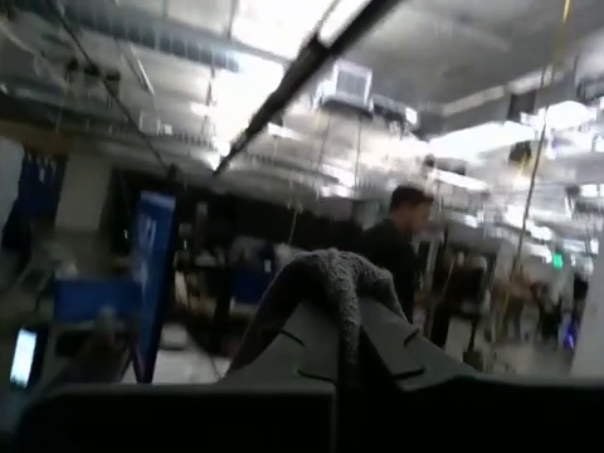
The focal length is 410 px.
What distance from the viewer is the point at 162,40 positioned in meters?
2.86

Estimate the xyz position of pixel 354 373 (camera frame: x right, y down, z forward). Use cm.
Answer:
(1.0, 2.7, 7.5)

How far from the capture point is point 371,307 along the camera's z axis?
0.09m

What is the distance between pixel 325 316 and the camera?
0.272 ft

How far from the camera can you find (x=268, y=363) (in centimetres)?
6.4

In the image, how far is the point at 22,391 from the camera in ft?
4.06

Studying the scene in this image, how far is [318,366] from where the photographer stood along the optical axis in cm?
6.3

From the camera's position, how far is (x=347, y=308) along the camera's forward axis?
0.09 meters

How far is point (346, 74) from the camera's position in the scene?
288.6cm

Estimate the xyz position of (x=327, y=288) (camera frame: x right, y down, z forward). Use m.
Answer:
(0.006, 0.014, 0.091)

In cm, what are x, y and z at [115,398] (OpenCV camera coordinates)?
(-1.6, 1.5, 3.5)

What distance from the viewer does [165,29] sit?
2.86 meters
